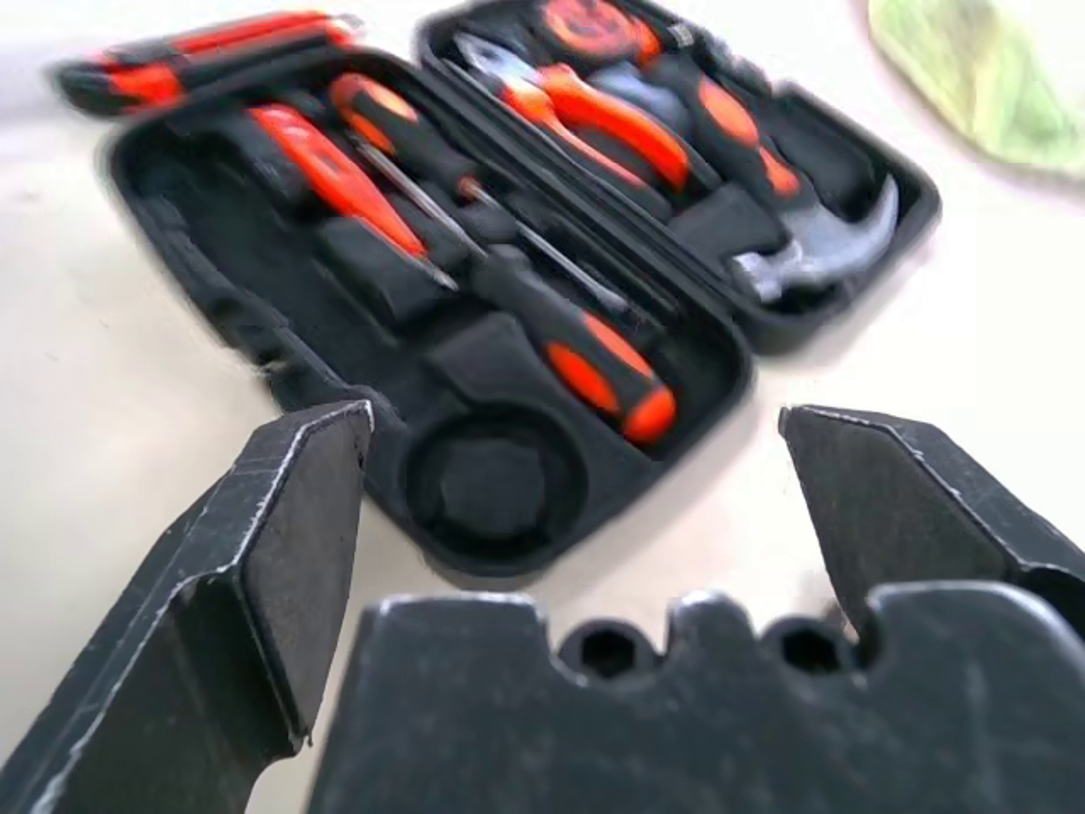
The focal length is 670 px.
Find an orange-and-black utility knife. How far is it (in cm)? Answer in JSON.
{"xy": [144, 75], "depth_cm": 29.4}
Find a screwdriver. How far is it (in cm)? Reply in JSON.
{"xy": [336, 178], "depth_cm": 26.6}
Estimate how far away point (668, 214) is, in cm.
27.8
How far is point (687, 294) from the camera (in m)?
0.25
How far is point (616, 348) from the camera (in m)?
0.23
